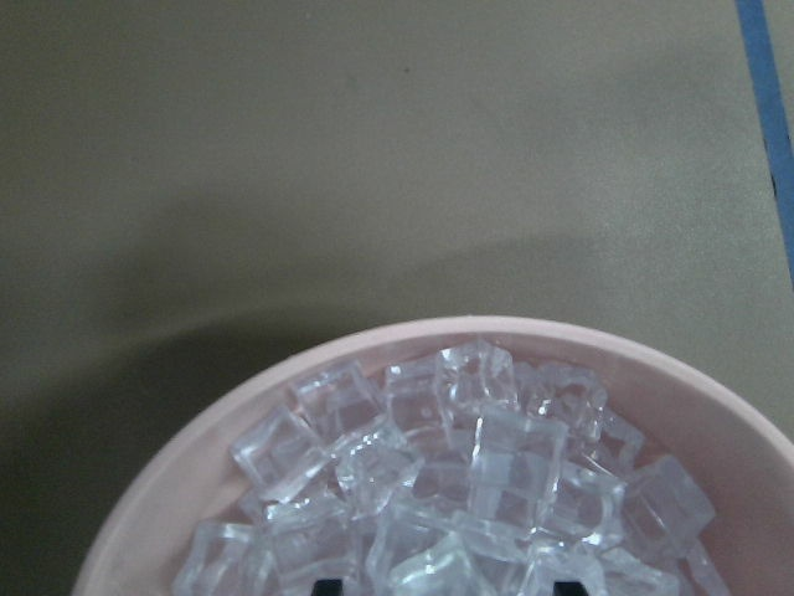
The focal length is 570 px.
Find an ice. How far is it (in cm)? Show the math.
Location: (279, 453)
Edges: (251, 480), (310, 429)
Size in pixels = sqrt((310 - 251)**2 + (480 - 429)**2) = 78 px
Actual size ~ 2.6 cm
Depth = focal length * actual size / size in pixels = 570 * 2.6 / 78 = 19.0 cm
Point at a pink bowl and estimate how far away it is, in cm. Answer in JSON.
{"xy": [740, 458], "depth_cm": 15.0}
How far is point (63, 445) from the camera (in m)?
0.229
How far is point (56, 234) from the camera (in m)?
0.224
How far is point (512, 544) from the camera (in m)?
0.172
